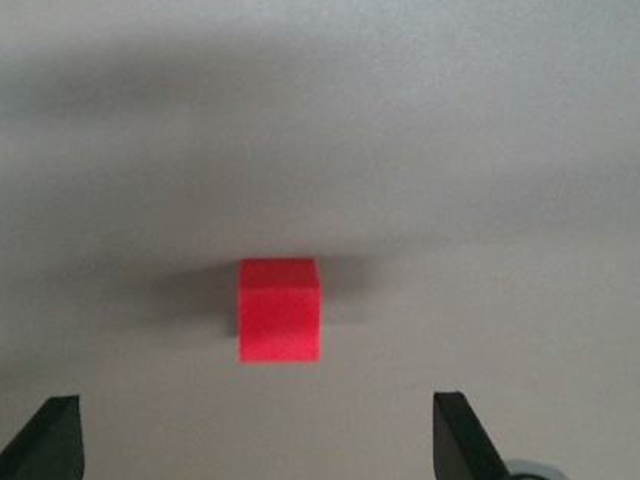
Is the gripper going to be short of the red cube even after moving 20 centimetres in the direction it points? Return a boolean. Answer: false
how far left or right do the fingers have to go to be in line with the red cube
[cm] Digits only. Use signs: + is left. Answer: -0.5
